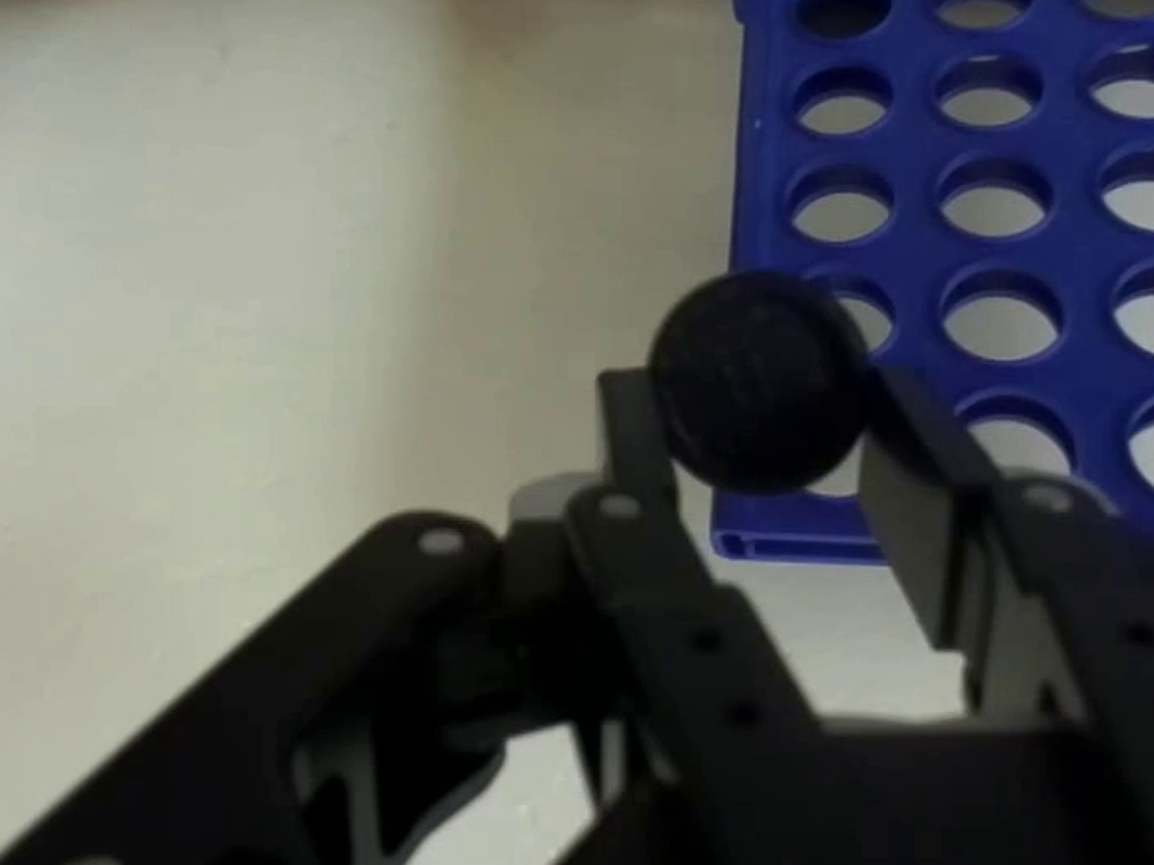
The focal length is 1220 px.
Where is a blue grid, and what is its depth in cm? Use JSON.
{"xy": [1068, 87], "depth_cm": 28.5}
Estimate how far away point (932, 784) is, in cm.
9.0
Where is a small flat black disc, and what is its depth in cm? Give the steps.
Location: (757, 378)
Edge pixels: (727, 275), (799, 490)
Apparent size = sqrt((799 - 727)**2 + (490 - 275)**2) = 227 px
True size ~ 3.1 cm
Distance from the camera = focal length * true size / apparent size = 1220 * 3.1 / 227 = 16.7 cm
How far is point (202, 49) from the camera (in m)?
0.459
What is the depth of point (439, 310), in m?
0.389
